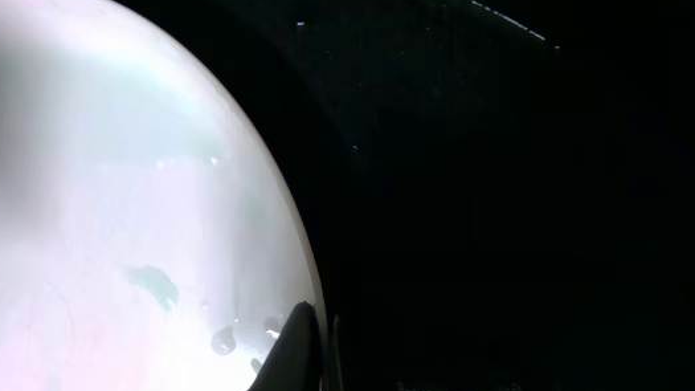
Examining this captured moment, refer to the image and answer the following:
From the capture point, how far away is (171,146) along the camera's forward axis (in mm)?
109

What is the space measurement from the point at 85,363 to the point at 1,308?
0.032 m

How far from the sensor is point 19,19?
108mm

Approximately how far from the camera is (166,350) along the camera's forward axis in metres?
0.111

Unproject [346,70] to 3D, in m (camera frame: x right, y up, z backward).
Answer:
(0.000, 0.030, -0.103)

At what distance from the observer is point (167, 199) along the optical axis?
0.361 feet

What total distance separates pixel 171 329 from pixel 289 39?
81mm

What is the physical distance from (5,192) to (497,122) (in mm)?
137

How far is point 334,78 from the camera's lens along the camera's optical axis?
104mm

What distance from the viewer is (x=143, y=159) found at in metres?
0.110

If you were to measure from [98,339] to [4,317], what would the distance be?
3.3cm

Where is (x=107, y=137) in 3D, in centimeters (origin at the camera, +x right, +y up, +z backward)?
(-6.5, 1.6, -11.2)

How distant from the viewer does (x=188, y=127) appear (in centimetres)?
10.7

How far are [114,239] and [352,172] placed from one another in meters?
0.068

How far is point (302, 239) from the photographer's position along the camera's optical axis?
0.331 feet

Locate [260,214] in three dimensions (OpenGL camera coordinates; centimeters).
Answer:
(-2.1, -0.4, -10.3)

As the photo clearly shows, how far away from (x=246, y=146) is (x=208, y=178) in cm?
1.4

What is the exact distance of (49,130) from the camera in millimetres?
115
